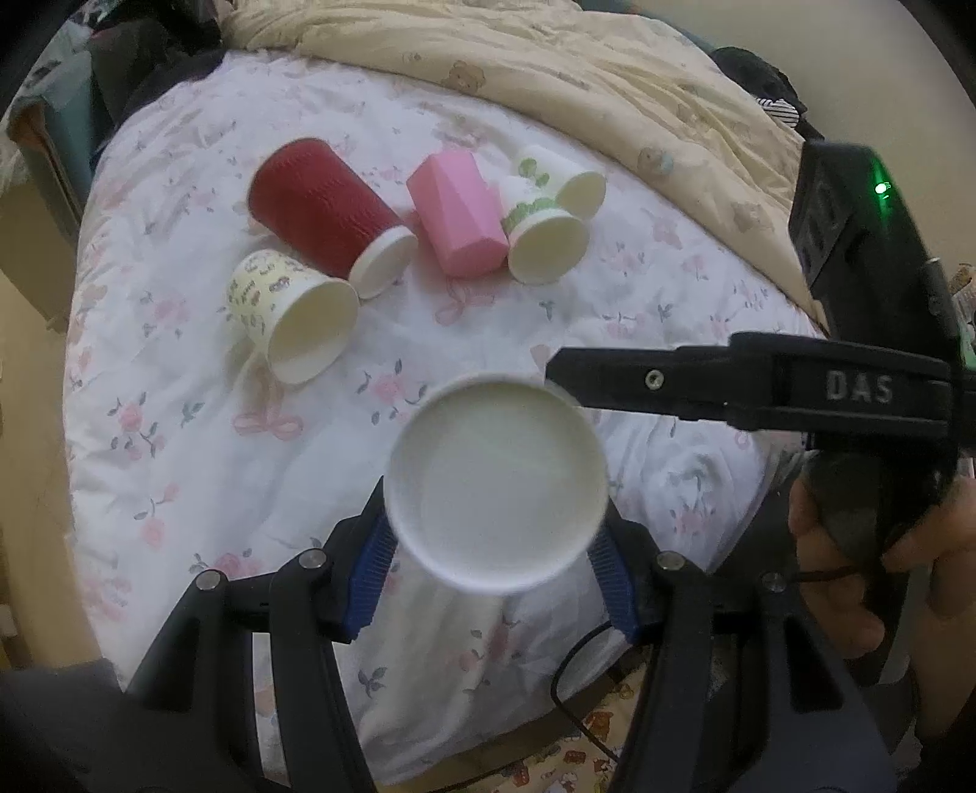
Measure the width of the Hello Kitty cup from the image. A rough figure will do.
About 49 mm.
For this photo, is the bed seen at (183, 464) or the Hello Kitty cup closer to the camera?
The Hello Kitty cup.
